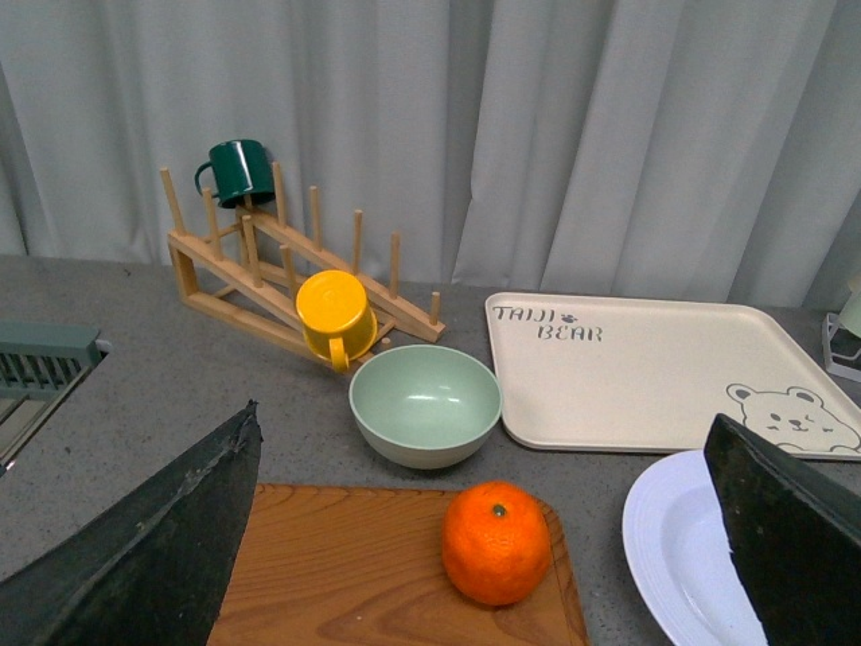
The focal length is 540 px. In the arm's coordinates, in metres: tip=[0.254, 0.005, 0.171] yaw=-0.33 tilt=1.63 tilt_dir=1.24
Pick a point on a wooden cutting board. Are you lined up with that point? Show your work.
Wooden cutting board: pixel (351, 567)
Spot straight below the gripper: below the picture
Offset right in the picture ≈ -0.058 m
Offset up in the picture ≈ 0.185 m
Picture right, in the arm's axes = (cos(yaw), sin(yaw)) = (cos(-0.33), sin(-0.33)) = (0.946, -0.324)
Picture up, in the arm's axes = (-sin(yaw), cos(yaw)) = (0.324, 0.946)
Move = offset right × picture right + offset up × picture up = -0.058 × (0.946, -0.324) + 0.185 × (0.324, 0.946) = (0.005, 0.194) m
New position = tip + move = (0.254, 0.005) + (0.005, 0.194) = (0.259, 0.199) m
Length of the move = √(0.005² + 0.194²) = 0.194 m
Lined up (within 0.02 m)? 0.194 ≥ 0.02, so no
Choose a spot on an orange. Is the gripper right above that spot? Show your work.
Orange: pixel (497, 543)
Spot straight below the gripper: below the picture
Offset right in the picture ≈ 0.039 m
Offset up in the picture ≈ 0.158 m
Picture right, in the arm's axes = (cos(yaw), sin(yaw)) = (cos(-0.33), sin(-0.33)) = (0.946, -0.324)
Picture up, in the arm's axes = (-sin(yaw), cos(yaw)) = (0.324, 0.946)
Move = offset right × picture right + offset up × picture up = 0.039 × (0.946, -0.324) + 0.158 × (0.324, 0.946) = (0.088, 0.137) m
New position = tip + move = (0.254, 0.005) + (0.088, 0.137) = (0.342, 0.142) m
Length of the move = √(0.088² + 0.137²) = 0.163 m
Lined up (within 0.02 m)? 0.163 ≥ 0.02, so no
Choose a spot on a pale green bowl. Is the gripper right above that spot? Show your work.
Pale green bowl: pixel (427, 401)
Spot straight below the gripper: below the picture
Offset right in the picture ≈ -0.004 m
Offset up in the picture ≈ 0.361 m
Picture right, in the arm's axes = (cos(yaw), sin(yaw)) = (cos(-0.33), sin(-0.33)) = (0.946, -0.324)
Picture up, in the arm's axes = (-sin(yaw), cos(yaw)) = (0.324, 0.946)
Move = offset right × picture right + offset up × picture up = -0.004 × (0.946, -0.324) + 0.361 × (0.324, 0.946) = (0.113, 0.343) m
New position = tip + move = (0.254, 0.005) + (0.113, 0.343) = (0.367, 0.348) m
Length of the move = √(0.113² + 0.343²) = 0.361 m
Lined up (within 0.02 m)? 0.361 ≥ 0.02, so no
